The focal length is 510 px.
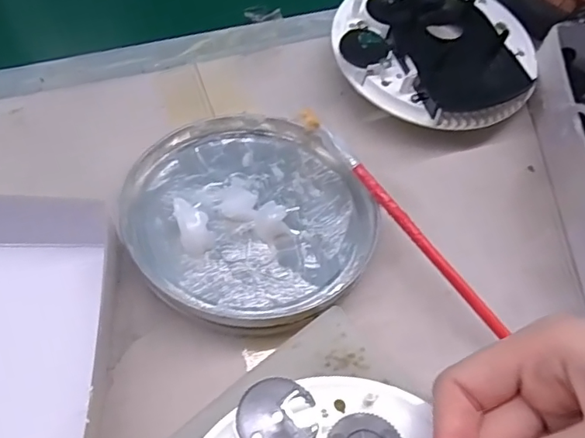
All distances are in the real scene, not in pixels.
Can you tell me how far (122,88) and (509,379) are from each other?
274 mm

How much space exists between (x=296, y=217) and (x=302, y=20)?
17.7 centimetres

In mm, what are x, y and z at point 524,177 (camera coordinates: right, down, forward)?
(135, -24, 317)

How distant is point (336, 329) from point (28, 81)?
250mm

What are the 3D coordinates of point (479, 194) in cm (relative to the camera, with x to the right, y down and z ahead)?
(10.6, -1.3, 30.7)

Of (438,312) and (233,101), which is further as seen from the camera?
(233,101)

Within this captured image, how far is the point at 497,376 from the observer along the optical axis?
0.551 ft

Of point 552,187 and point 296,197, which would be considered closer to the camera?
point 296,197

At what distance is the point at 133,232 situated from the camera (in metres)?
0.253

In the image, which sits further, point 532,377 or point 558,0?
point 558,0

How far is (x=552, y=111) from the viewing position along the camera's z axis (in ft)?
1.028

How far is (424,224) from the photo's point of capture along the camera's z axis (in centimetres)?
29.3

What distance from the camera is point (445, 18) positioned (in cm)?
33.0

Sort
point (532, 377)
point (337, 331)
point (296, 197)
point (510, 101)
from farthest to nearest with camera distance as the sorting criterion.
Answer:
point (510, 101) → point (296, 197) → point (337, 331) → point (532, 377)

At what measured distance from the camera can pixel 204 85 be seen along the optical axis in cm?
33.2

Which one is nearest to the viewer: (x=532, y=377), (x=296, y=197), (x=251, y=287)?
(x=532, y=377)

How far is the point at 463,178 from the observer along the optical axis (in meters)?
0.313

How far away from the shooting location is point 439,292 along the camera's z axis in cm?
26.6

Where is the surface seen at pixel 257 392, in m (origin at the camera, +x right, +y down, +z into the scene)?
(-0.013, 0.064, 0.185)

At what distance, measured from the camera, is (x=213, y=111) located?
32.0 centimetres

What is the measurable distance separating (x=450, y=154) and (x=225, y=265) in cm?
15.8

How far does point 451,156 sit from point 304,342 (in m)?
0.162

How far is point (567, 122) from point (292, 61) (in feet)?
0.543
